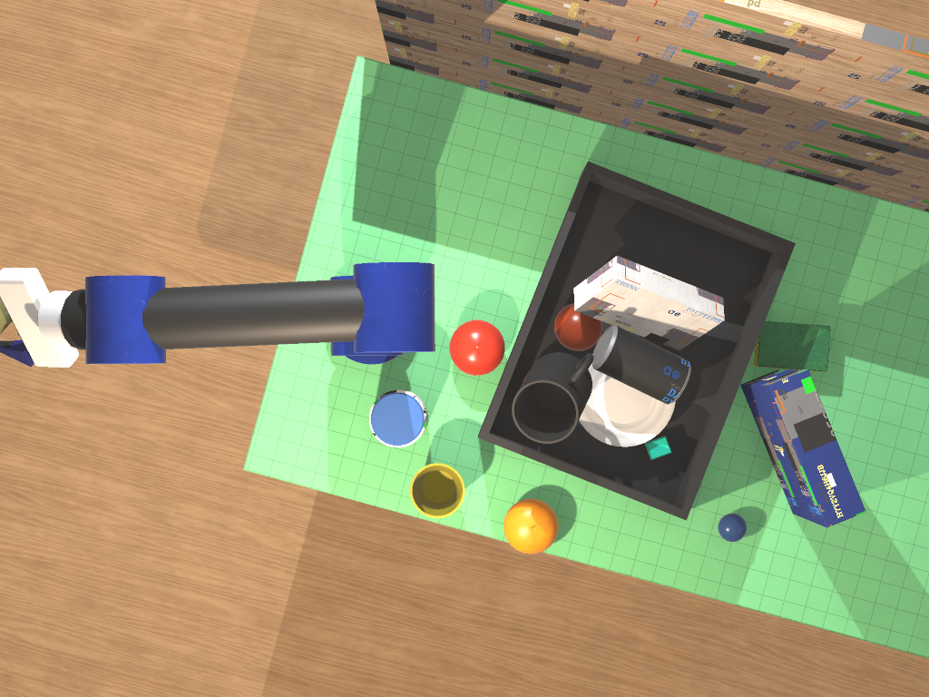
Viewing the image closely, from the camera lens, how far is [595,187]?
2.86 meters

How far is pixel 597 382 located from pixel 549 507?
0.609 ft

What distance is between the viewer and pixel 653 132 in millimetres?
3562

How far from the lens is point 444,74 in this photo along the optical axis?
3564mm

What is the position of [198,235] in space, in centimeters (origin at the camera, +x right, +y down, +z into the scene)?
(-49.1, -20.8, 375.6)

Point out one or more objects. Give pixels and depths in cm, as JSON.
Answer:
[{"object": "mug", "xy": [552, 397], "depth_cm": 277.5}, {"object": "ball", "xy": [577, 329], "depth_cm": 278.8}]

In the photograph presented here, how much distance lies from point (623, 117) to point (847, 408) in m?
0.84

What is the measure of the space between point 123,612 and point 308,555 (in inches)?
13.93

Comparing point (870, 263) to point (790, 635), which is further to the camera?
point (790, 635)

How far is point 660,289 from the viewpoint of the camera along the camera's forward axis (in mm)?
2720

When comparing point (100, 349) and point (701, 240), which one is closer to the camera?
point (100, 349)

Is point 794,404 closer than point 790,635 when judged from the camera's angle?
Yes

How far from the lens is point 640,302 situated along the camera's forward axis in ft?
8.96

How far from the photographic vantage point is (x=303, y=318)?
2.39 m

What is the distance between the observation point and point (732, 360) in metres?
2.82

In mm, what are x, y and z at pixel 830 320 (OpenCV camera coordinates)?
(513, -39, 2856)

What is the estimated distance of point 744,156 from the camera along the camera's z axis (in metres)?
3.56

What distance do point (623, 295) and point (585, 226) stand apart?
17.8cm
